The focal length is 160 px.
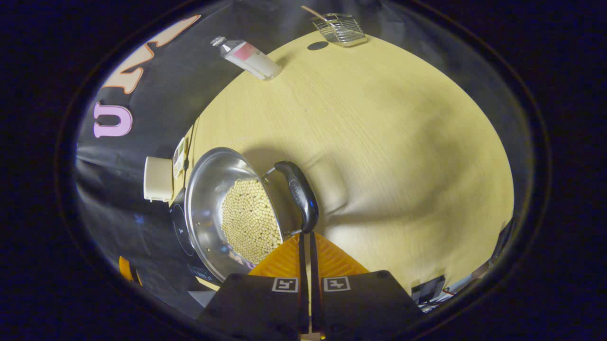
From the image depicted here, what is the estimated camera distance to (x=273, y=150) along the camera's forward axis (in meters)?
0.253

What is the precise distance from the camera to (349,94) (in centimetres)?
20.1

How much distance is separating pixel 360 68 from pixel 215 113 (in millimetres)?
441

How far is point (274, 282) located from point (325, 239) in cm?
7.4

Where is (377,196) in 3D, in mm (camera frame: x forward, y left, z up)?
(167, -90, -30)

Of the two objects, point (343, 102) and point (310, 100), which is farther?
point (310, 100)

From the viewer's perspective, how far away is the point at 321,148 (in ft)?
0.695

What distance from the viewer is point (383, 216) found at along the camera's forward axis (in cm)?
16.0

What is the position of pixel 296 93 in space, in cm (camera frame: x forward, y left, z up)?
(25.0, 1.4, 17.6)

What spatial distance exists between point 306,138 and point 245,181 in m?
0.145

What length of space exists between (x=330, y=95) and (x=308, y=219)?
0.701 feet

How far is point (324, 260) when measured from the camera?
3.65 inches

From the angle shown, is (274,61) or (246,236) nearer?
(246,236)

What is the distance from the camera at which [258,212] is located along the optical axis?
24.9cm

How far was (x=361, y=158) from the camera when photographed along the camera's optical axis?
184 mm

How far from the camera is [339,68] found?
0.214m

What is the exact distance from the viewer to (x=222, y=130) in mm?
353

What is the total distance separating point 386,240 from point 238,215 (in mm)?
261

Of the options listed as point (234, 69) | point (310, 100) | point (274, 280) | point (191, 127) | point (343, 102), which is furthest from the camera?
point (191, 127)

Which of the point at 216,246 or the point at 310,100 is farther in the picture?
the point at 216,246

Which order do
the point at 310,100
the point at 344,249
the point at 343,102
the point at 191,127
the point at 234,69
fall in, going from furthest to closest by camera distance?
1. the point at 191,127
2. the point at 234,69
3. the point at 310,100
4. the point at 343,102
5. the point at 344,249

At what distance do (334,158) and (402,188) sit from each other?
0.100 meters

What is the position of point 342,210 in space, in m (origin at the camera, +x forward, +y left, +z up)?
(0.186, -0.049, -0.052)
